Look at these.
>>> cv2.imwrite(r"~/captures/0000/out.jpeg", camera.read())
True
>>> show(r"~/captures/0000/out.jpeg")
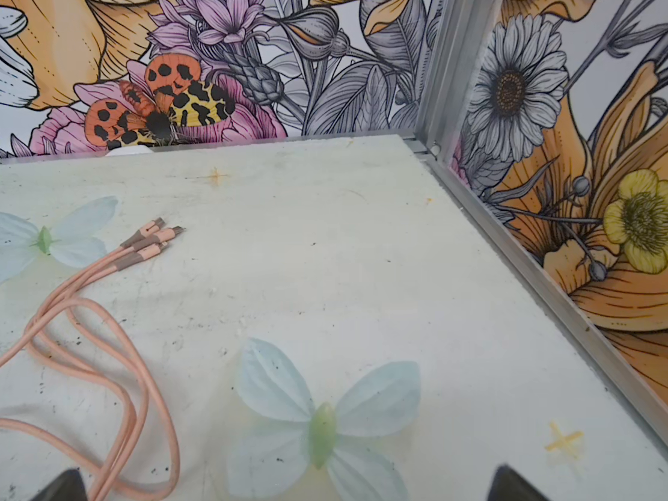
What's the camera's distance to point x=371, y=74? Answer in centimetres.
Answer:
45.6 centimeters
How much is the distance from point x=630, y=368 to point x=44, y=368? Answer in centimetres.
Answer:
39.5 centimeters
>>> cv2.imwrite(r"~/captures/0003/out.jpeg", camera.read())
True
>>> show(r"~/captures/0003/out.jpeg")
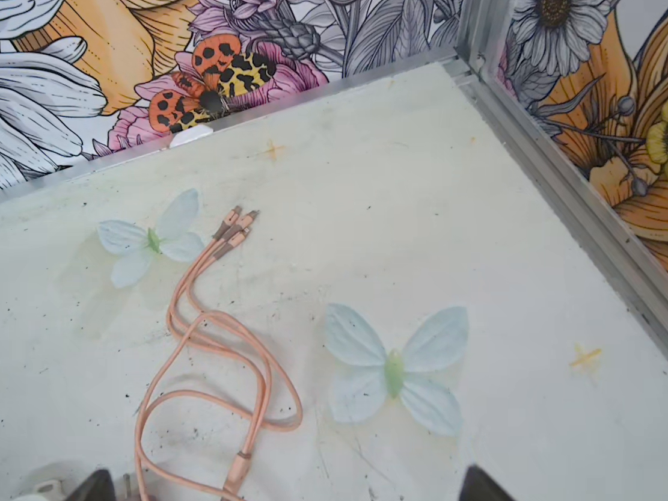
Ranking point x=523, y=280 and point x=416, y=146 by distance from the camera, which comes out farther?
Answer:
point x=416, y=146
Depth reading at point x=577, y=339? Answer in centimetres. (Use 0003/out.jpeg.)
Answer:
29.6 centimeters
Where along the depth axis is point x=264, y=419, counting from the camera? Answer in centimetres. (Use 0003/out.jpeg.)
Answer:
27.7 centimeters
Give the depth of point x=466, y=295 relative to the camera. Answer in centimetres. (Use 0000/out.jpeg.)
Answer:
28.9 centimeters
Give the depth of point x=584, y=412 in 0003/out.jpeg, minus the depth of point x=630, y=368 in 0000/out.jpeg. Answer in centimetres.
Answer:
-5.1 centimeters
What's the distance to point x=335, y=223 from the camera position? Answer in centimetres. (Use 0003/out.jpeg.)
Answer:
36.0 centimeters
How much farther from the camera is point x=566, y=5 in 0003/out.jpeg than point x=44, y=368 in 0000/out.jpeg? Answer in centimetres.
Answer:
18.6 centimeters
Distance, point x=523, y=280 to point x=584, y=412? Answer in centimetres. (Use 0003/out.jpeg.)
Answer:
9.0 centimeters
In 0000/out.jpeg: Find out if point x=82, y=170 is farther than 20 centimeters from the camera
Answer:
yes
